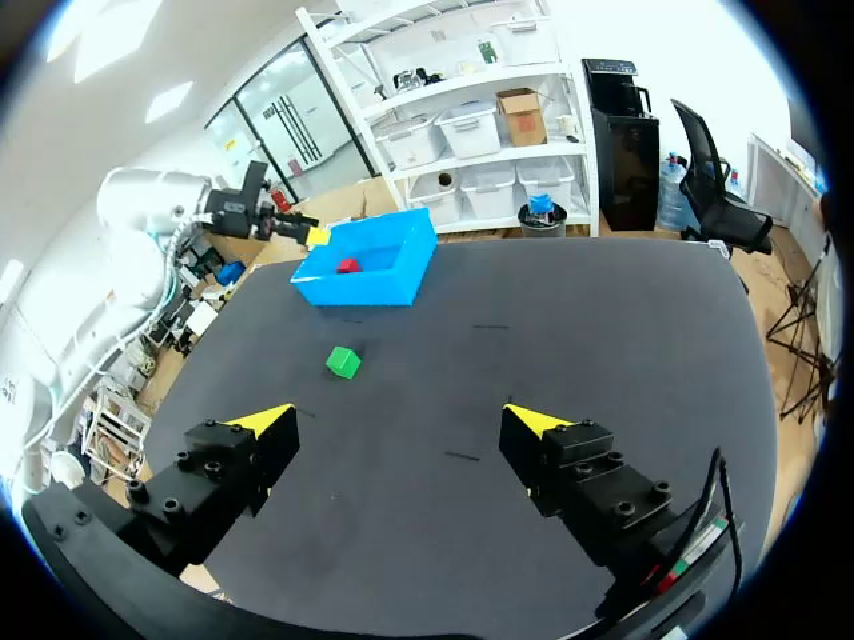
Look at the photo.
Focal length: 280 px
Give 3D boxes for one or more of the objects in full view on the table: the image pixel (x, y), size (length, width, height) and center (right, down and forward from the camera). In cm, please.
- green cube: [343, 362], [3.6, 3.0, 2.7], [-10.9, 6.0, 36.4] cm

